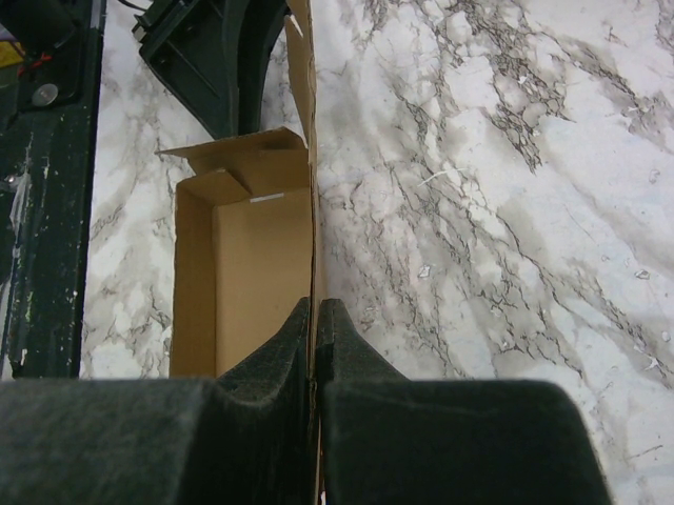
* **the spot at pixel x=602, y=276 depth value (m):** 0.28
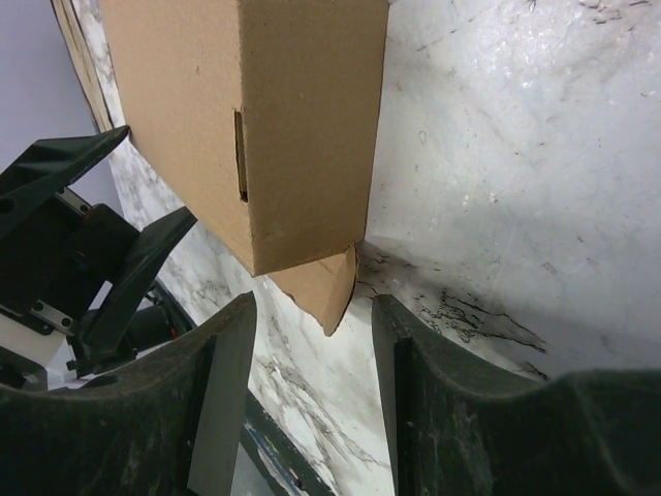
* **the spot at pixel x=188, y=279 depth value (m):** 0.49
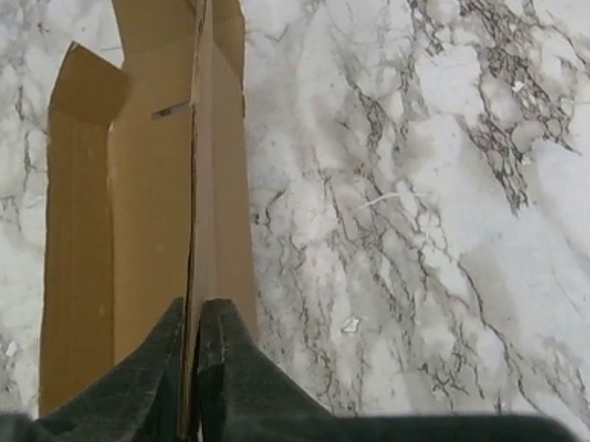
* **the spot at pixel x=34, y=303 depth value (m):** 0.34
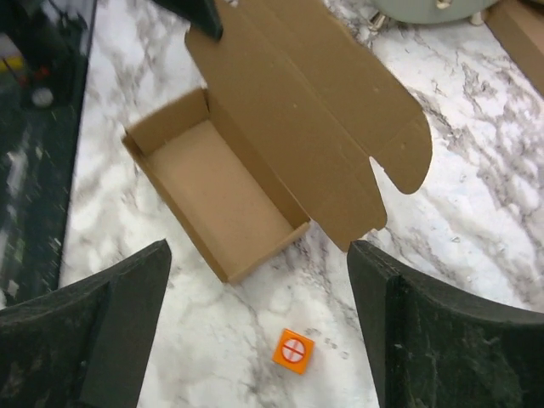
* **the spot at pixel x=434, y=344 depth value (m):** 0.07
